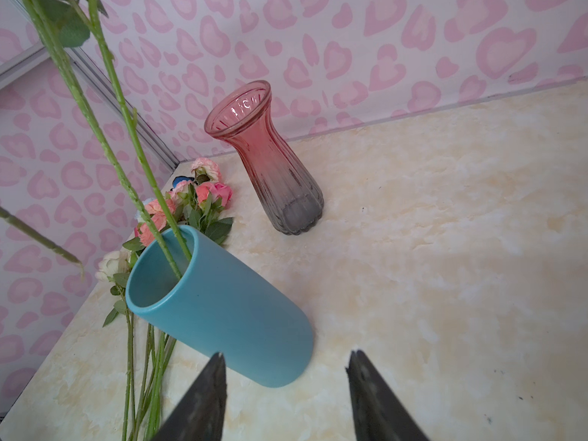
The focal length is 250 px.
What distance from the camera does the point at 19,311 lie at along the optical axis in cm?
56.6

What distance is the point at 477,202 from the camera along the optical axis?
0.35 metres

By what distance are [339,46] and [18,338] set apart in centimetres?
92.1

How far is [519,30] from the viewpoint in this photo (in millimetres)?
397

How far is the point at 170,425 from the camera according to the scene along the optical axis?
0.201 ft

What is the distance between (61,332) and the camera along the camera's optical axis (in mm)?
631

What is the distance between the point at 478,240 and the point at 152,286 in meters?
0.37

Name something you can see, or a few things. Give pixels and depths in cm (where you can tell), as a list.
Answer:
- blue vase (215,307): 19.6 cm
- red glass vase (270,161)

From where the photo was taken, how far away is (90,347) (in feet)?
1.64

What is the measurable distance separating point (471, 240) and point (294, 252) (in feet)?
0.80

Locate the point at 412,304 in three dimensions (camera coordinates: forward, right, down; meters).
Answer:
(0.310, 0.142, 0.095)

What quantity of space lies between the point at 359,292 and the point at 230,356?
18.6cm

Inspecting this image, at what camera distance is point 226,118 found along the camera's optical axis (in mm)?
350

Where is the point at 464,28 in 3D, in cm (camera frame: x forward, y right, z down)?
(41.3, 27.1, -28.5)

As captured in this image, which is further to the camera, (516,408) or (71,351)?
(71,351)

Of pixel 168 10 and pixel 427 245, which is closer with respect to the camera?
pixel 427 245

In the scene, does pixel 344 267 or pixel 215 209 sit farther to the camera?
pixel 215 209

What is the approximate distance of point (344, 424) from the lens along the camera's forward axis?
0.27m
